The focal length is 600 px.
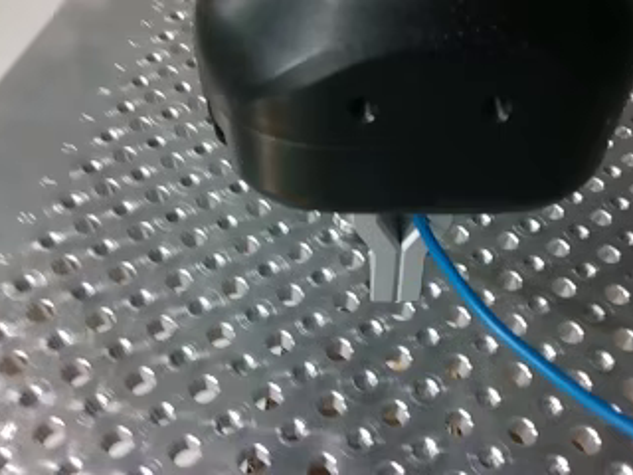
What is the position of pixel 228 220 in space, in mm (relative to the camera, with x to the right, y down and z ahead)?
(-34, -7, 239)

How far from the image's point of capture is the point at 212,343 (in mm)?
203

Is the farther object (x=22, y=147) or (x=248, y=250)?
(x=22, y=147)

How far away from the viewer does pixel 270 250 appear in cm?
22.8

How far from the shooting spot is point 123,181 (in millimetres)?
249

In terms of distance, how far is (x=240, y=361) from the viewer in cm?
19.8

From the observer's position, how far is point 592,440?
0.183 meters

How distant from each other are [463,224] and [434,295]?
0.127ft

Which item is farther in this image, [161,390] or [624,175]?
[624,175]

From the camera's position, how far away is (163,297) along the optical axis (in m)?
0.213

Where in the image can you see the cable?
(539, 365)

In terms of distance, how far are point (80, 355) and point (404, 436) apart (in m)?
0.106

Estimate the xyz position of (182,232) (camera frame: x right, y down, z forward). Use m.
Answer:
(-0.051, -0.002, 0.232)

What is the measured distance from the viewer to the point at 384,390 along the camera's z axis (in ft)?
0.630

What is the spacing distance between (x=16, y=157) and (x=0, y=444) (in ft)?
0.408

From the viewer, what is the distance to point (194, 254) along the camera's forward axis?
226 millimetres

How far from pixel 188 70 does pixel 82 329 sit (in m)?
0.148

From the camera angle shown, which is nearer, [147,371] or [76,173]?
[147,371]
